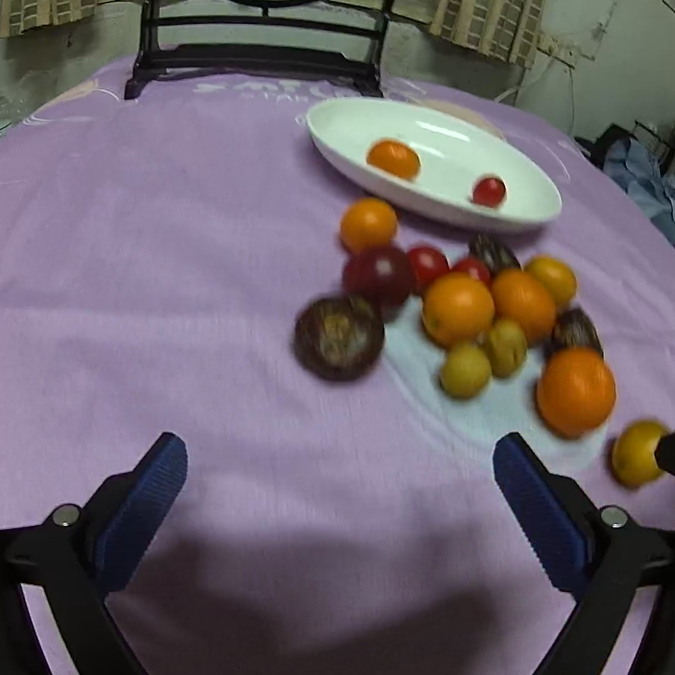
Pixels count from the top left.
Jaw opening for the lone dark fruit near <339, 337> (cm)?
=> 4.1 centimetres
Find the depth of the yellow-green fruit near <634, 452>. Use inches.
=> 5.9 inches
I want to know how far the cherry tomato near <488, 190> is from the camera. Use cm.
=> 29.3 centimetres
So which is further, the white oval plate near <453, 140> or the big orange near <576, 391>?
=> the white oval plate
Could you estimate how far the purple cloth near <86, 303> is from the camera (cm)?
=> 17.3 centimetres
